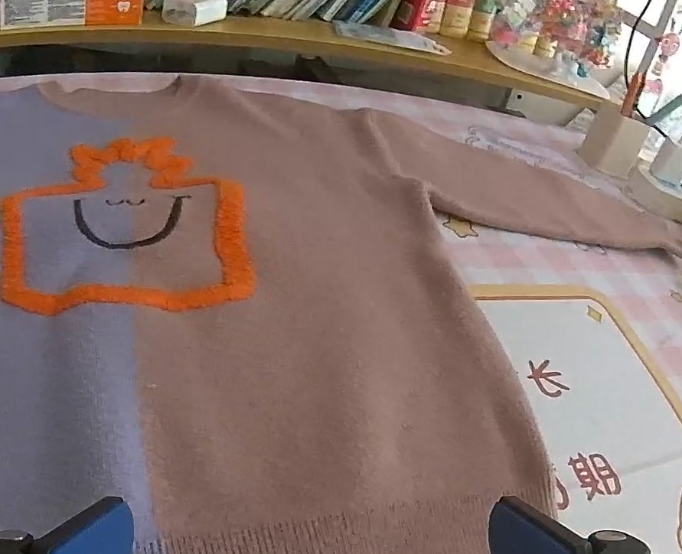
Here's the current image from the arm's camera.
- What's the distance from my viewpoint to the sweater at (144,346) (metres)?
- about 0.239 metres
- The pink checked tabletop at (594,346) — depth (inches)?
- about 13.1 inches
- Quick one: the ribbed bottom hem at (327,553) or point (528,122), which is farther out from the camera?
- point (528,122)
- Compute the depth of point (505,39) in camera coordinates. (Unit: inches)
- about 25.5 inches
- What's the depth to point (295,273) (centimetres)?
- about 30.2 centimetres
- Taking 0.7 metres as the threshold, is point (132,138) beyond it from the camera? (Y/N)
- N
